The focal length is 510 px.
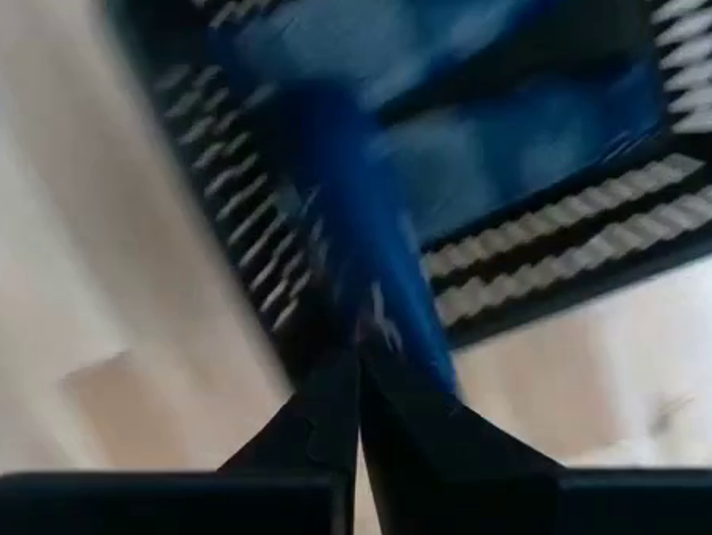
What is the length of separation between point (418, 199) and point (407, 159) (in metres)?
0.012

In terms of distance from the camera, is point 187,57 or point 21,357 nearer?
point 187,57

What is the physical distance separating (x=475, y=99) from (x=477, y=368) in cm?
9.9

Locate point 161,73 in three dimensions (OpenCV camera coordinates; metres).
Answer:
(-0.044, -0.043, 0.111)

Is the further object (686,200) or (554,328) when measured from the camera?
(554,328)

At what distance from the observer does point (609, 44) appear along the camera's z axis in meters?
0.156

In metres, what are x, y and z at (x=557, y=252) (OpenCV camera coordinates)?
(0.056, -0.004, 0.147)

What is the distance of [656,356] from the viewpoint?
203 mm

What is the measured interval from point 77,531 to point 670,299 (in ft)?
0.693

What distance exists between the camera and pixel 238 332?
0.609 ft

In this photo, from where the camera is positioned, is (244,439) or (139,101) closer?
(139,101)

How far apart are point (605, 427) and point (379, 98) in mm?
158

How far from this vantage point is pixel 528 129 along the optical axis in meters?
0.147

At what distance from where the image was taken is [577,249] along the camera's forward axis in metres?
0.146

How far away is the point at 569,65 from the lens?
153 mm

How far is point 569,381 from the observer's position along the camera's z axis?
203mm

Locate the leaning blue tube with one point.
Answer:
[387,329]

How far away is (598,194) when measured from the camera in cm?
15.8
